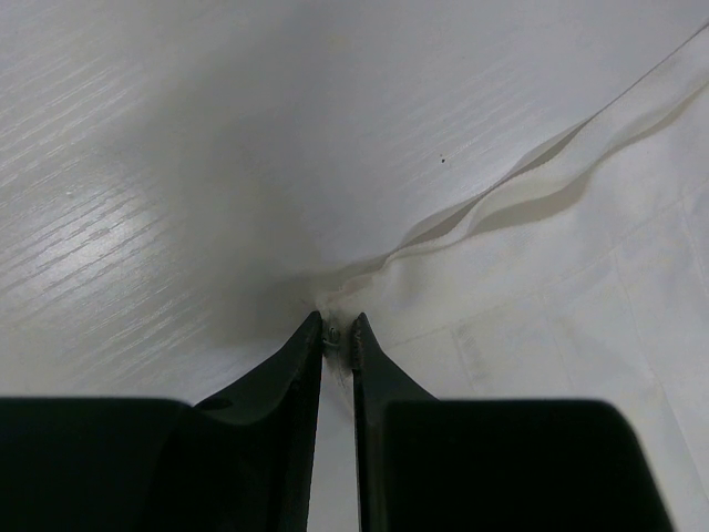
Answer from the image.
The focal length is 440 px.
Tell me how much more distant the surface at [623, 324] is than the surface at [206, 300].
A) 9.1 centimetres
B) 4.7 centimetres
B) 4.7 centimetres
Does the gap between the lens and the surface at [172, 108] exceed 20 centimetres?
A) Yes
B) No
B) No
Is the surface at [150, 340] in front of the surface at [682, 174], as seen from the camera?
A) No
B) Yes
B) Yes
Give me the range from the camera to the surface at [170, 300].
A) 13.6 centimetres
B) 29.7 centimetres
A) 13.6 centimetres
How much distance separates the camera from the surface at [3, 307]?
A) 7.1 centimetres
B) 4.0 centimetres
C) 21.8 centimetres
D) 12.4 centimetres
D) 12.4 centimetres
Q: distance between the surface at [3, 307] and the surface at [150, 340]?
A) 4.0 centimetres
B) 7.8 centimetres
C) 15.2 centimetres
A) 4.0 centimetres
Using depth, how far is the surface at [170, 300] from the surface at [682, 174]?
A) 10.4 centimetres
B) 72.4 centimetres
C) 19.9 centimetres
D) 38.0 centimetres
C) 19.9 centimetres
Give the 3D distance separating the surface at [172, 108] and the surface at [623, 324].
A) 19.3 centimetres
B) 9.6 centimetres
A) 19.3 centimetres
